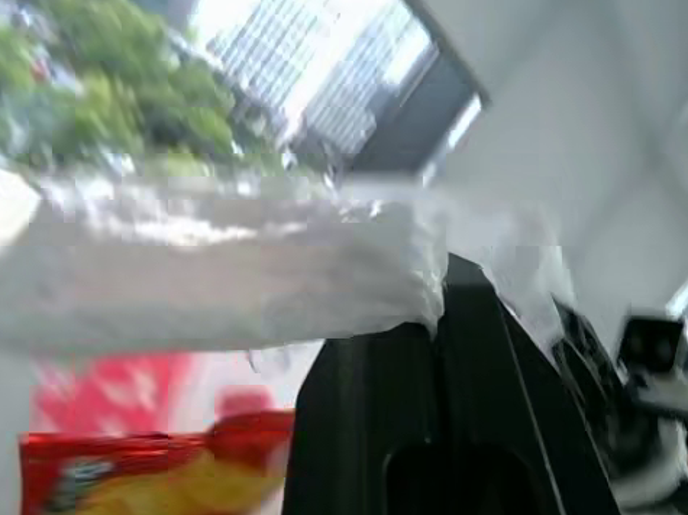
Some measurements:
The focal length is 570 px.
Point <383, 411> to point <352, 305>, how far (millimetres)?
The distance is about 14 mm.
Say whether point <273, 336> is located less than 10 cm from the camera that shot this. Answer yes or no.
yes
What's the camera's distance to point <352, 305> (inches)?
Point <352, 305> sits about 2.8 in away.
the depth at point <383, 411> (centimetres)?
Its depth is about 6.2 cm.
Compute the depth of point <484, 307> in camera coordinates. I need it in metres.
Looks like 0.072 m.
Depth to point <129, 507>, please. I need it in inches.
Estimated at 7.2 in.
